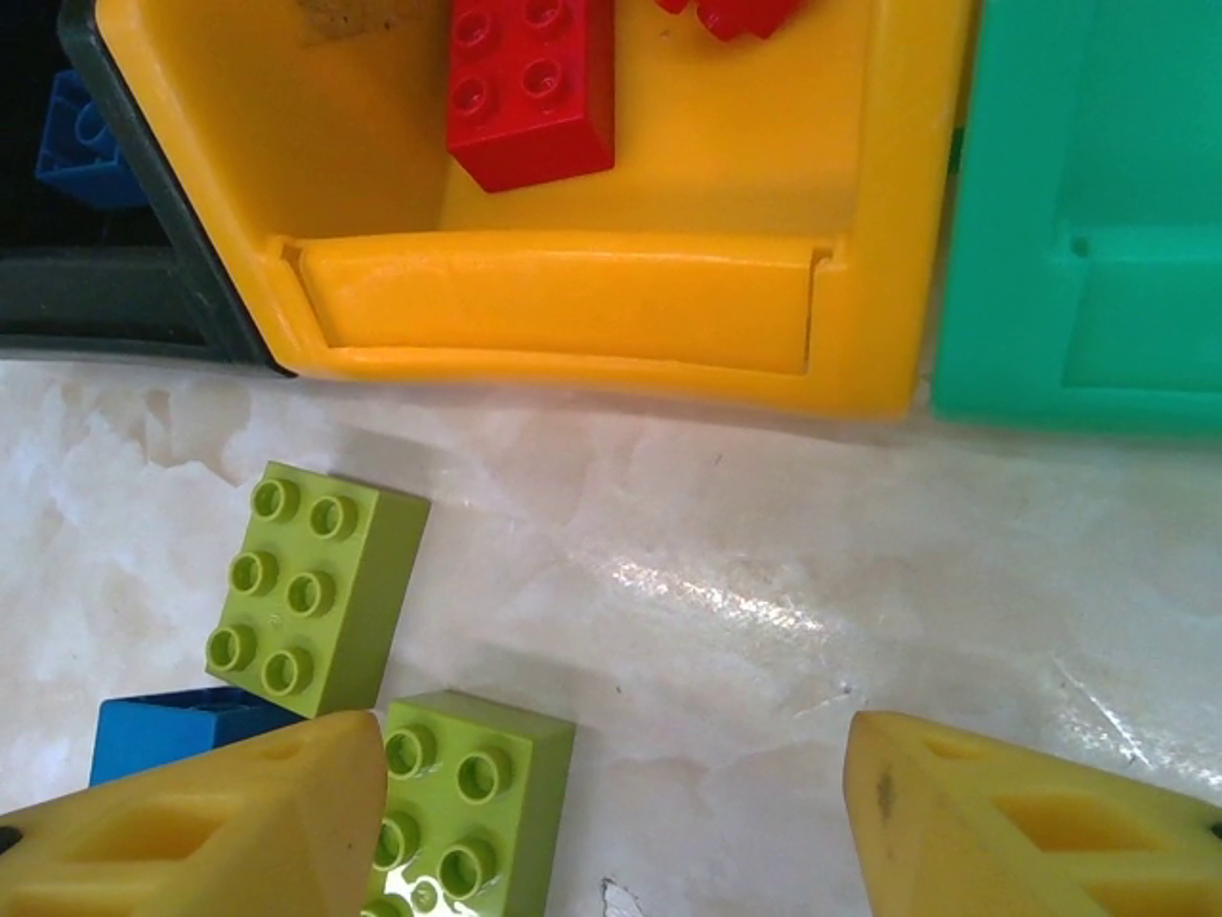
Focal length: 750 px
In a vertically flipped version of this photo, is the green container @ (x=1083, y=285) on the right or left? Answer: right
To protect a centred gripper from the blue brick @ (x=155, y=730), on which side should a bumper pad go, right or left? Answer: left
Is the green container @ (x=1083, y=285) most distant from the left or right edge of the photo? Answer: left
